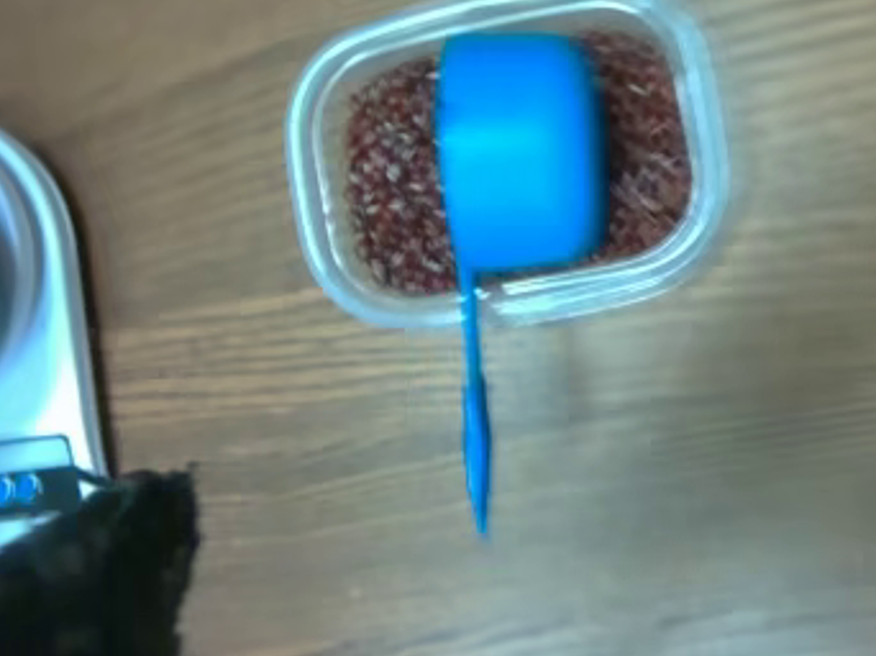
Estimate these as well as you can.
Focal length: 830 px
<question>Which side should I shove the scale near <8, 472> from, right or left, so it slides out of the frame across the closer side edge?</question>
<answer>right</answer>
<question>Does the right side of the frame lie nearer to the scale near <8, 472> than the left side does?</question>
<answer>no</answer>
